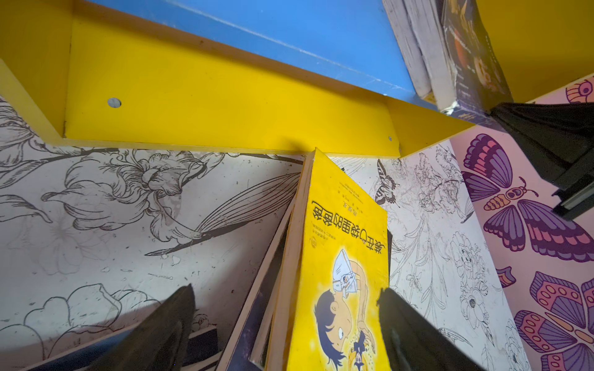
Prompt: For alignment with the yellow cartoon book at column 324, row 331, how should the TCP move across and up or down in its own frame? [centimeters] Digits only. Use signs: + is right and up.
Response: 3.1, -7.8

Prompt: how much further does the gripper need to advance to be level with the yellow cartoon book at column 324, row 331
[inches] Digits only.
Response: 1.2

